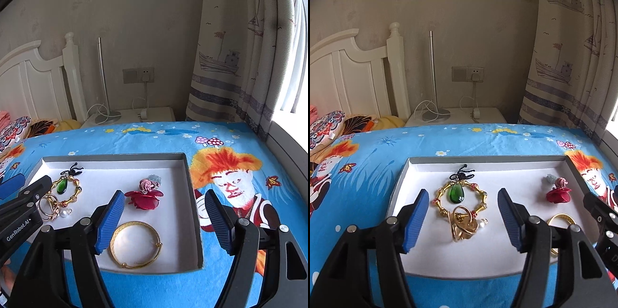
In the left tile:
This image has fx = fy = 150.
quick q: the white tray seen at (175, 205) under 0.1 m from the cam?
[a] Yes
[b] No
b
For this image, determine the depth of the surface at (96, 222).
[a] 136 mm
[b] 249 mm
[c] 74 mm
c
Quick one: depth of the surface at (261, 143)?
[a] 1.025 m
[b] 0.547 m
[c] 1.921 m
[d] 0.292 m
d
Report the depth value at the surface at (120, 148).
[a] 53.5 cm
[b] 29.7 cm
b
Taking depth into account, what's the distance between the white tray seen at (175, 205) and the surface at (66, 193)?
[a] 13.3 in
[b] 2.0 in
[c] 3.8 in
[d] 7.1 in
d
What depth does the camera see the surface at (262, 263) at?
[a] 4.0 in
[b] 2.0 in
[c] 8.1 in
a
